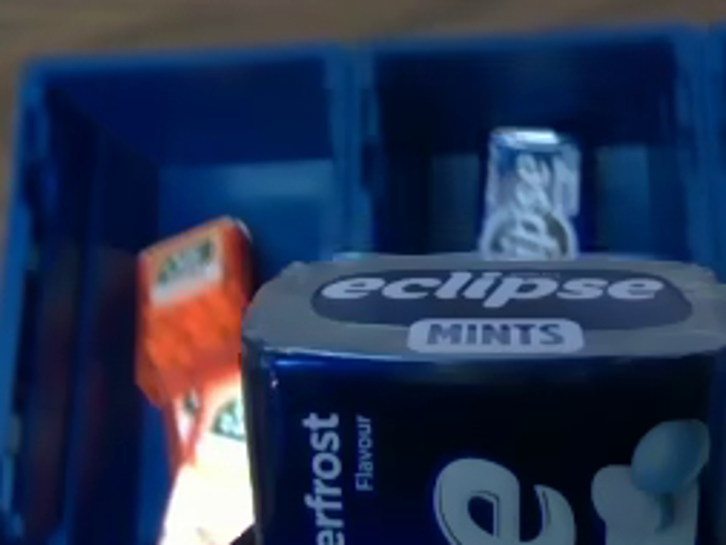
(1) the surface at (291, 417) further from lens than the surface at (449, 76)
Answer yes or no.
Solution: No
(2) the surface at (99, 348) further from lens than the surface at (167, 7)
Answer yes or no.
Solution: No
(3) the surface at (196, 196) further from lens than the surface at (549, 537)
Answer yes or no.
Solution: Yes
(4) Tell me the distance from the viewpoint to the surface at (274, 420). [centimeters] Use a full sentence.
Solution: Seen from the camera, the surface at (274, 420) lies at a depth of 7.0 centimeters.
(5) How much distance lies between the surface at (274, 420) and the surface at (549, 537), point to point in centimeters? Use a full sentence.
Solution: The direct distance between the surface at (274, 420) and the surface at (549, 537) works out to 2.2 centimeters.
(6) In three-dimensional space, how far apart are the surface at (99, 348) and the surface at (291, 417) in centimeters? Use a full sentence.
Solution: The segment joining the surface at (99, 348) and the surface at (291, 417) has a length of 25.2 centimeters.
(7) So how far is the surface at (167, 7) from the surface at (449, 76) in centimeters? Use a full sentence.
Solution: Measured point to point, the surface at (167, 7) and the surface at (449, 76) are 15.6 centimeters apart.
